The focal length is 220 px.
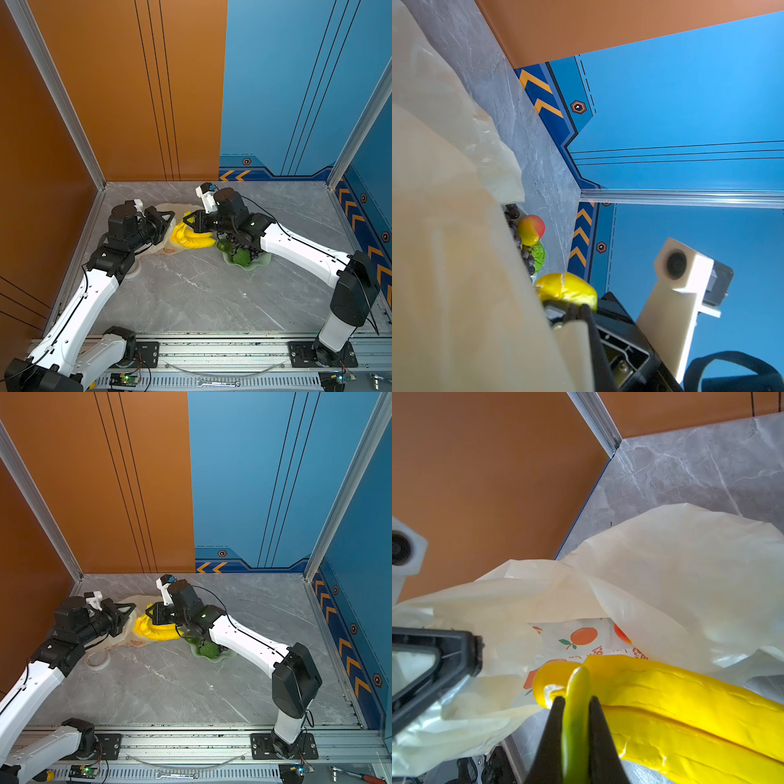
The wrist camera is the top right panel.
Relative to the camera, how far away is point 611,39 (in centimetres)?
44.5

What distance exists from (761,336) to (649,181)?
548 millimetres

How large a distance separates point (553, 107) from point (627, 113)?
207mm

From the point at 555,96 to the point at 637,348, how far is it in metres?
0.57

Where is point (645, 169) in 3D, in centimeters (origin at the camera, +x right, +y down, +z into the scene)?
(20.7, -9.1, 80.6)

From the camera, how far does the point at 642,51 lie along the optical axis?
456 mm

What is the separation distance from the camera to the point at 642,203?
0.94m

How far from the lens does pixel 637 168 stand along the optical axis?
2.654ft

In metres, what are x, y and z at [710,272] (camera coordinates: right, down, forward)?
(0.089, 0.052, 0.165)

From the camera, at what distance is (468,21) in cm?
37.6

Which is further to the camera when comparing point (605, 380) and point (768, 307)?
point (768, 307)

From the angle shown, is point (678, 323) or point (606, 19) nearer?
point (678, 323)

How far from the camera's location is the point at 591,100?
585 mm

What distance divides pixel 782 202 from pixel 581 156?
712mm

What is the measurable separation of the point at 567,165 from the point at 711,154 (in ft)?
1.62

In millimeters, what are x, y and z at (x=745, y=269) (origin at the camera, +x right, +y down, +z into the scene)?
(516, 227, 750)

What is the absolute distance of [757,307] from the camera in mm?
701

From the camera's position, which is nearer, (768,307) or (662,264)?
(662,264)

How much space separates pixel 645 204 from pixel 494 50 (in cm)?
72.8

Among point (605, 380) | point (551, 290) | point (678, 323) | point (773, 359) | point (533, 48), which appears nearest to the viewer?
point (605, 380)

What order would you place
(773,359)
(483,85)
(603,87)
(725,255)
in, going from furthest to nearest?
(725,255), (773,359), (603,87), (483,85)

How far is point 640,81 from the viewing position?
516 mm

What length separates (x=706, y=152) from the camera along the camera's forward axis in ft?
2.25
